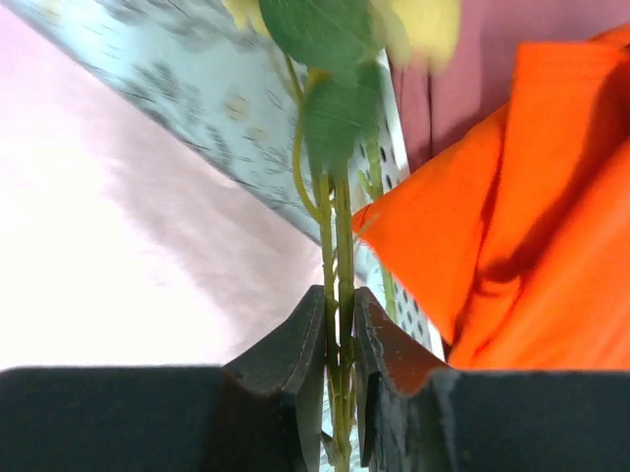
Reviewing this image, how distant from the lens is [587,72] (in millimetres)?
171

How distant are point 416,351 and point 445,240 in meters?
0.117

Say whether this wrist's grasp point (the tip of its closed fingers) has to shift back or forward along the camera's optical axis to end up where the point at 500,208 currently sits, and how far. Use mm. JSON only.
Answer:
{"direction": "forward", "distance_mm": 40}

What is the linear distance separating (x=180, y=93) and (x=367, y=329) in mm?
194

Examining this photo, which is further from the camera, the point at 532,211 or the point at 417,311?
the point at 417,311

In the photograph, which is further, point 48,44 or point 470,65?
point 48,44

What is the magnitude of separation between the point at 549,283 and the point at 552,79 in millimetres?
93

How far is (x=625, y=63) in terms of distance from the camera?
0.554ft

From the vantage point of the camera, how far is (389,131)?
19.0cm

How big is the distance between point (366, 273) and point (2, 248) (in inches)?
8.06

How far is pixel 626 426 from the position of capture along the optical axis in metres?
0.029

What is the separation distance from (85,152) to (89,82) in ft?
0.121

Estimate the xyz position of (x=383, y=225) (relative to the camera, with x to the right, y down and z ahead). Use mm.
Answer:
(31, -5, 191)

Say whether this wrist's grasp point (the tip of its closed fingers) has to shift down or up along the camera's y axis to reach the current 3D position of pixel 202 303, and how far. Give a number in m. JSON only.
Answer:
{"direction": "down", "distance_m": 0.022}

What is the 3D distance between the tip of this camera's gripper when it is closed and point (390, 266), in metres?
0.052

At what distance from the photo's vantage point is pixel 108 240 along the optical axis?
9.80 inches

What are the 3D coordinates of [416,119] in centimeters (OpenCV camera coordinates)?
(4.6, -5.2, 18.9)

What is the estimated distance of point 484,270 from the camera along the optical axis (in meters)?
0.200

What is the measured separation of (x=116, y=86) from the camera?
23.3cm

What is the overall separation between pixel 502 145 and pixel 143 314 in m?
0.221

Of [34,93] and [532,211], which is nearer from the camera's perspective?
[532,211]

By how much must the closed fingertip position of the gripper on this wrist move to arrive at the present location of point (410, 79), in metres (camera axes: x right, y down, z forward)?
(0.033, -0.088, 0.034)

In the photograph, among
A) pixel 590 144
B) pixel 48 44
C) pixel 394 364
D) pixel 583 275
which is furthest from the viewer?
pixel 48 44

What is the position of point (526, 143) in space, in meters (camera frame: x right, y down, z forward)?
(0.092, -0.041, 0.180)

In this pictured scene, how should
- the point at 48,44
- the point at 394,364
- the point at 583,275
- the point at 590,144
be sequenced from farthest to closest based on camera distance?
the point at 48,44 → the point at 583,275 → the point at 590,144 → the point at 394,364

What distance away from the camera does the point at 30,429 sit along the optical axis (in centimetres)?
3.2

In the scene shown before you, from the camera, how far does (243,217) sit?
0.264m
